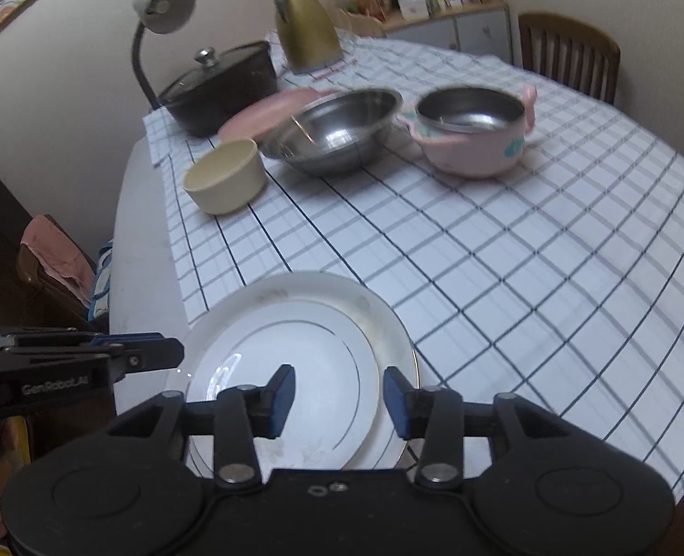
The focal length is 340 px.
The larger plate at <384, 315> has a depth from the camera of 23.9 cm.
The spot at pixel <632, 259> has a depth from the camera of 23.3 cm.
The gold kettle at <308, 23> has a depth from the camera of 63.0 cm.
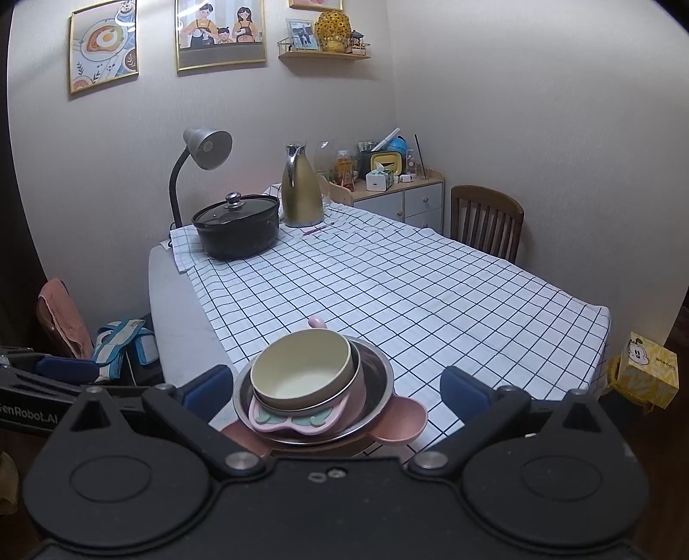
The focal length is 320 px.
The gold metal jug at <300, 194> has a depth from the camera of 100.8 cm.
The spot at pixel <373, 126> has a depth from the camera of 150.7 cm.
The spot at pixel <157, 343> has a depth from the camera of 56.3 cm.
